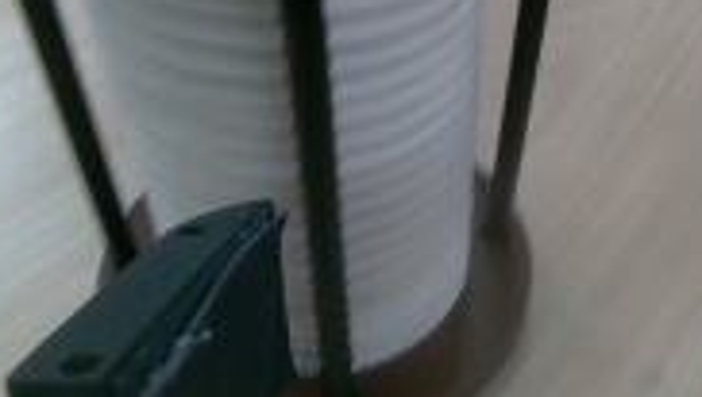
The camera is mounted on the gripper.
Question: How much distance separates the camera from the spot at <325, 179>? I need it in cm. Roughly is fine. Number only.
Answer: 14

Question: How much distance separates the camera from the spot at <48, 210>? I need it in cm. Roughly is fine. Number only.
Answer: 25

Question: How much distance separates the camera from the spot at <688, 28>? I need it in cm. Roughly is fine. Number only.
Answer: 32

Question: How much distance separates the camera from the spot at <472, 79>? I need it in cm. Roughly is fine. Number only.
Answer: 17

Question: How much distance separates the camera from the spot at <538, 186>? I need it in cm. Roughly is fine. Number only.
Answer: 26

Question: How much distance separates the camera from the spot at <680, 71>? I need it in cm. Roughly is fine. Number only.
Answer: 30

